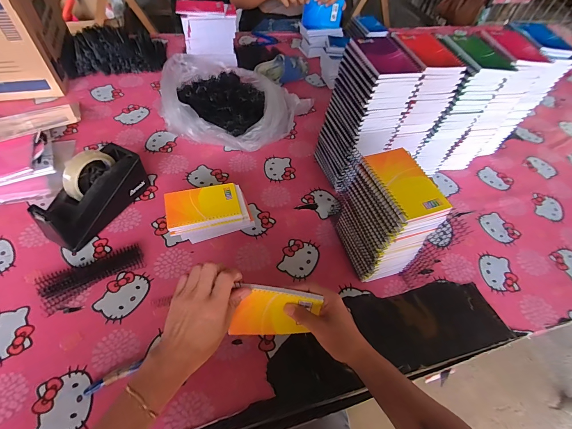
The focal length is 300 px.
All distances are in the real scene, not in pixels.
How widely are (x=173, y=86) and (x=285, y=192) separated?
0.395 meters

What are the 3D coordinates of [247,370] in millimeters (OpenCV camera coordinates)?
(-60, 244, 468)

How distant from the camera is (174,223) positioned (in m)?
0.530

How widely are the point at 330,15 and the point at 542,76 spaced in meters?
0.686

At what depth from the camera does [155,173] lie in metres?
0.692

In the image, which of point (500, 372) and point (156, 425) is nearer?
point (156, 425)

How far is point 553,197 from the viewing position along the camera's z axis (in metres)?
0.789

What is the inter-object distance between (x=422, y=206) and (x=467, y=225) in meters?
0.352

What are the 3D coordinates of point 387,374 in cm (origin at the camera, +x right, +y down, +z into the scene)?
(13.5, 21.2, 39.7)

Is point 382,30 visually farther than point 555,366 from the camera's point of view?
No

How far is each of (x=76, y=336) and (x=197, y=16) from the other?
852mm

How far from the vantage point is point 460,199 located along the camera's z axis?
0.754 metres

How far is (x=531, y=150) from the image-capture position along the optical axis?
0.913 m

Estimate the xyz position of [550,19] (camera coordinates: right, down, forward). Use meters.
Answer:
(1.520, -1.124, 1.721)

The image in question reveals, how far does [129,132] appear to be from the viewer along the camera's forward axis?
0.772 metres

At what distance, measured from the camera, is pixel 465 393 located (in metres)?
1.335

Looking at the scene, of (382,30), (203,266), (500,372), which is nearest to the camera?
(203,266)

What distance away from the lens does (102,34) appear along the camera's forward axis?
89.5cm

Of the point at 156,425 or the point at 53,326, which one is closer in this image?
the point at 156,425

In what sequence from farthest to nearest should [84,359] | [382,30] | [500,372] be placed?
[500,372]
[382,30]
[84,359]

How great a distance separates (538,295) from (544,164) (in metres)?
0.477

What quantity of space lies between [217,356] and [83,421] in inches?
7.52

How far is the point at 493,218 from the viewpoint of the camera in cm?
71.7
